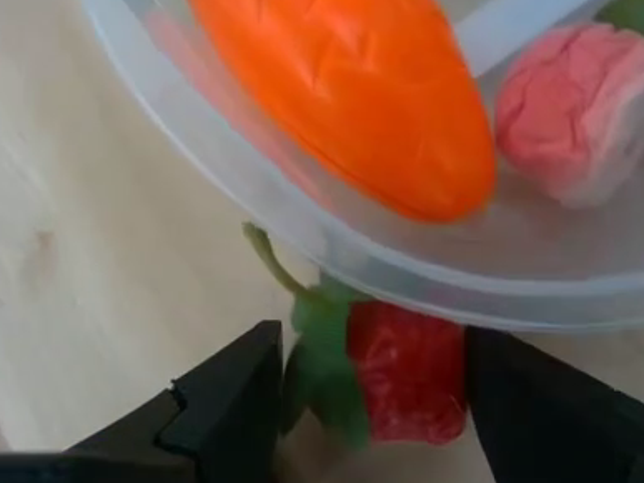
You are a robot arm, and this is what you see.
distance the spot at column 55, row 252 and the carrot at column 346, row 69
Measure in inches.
3.8 in
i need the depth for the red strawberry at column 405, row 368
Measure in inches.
3.9 in
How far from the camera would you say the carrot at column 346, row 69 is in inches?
3.2 in
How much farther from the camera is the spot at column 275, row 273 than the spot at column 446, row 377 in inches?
0.9 in
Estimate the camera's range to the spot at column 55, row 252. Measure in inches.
5.5 in
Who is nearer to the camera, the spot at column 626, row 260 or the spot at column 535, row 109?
the spot at column 535, row 109
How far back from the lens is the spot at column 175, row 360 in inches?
5.0 in
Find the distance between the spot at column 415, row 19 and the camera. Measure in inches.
3.4 in
